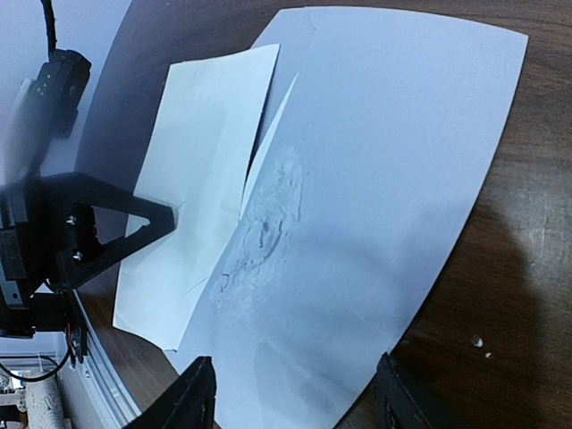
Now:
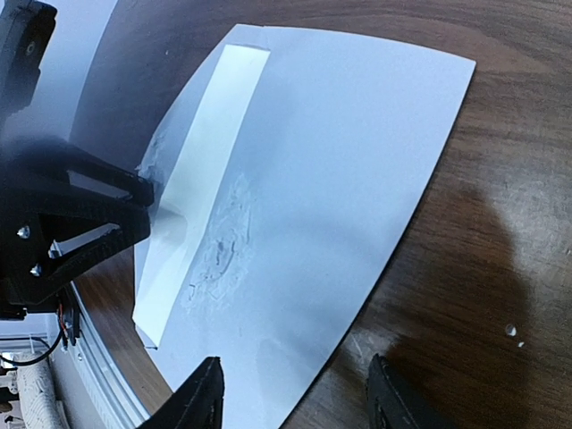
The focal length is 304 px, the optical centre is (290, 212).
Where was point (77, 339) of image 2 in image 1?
[84, 356]
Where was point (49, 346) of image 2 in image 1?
[57, 364]
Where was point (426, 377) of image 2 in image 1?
on the gripper
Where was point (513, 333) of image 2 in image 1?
[480, 344]
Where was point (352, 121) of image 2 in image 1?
[327, 152]
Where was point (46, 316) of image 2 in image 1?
[55, 335]
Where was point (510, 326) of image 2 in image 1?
[476, 337]
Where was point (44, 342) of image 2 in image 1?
[52, 361]
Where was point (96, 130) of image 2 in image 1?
[101, 157]
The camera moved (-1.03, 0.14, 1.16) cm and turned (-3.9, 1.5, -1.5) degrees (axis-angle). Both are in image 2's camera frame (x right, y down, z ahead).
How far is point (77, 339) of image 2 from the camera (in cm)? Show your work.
Match in image 1: (84, 356)
Lens distortion: too large to triangulate
Depth by eye ≈ 31.9 cm
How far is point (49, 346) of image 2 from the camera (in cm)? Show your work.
Match in image 1: (57, 364)
Lens distortion: too large to triangulate
Depth by eye ≈ 49.1 cm
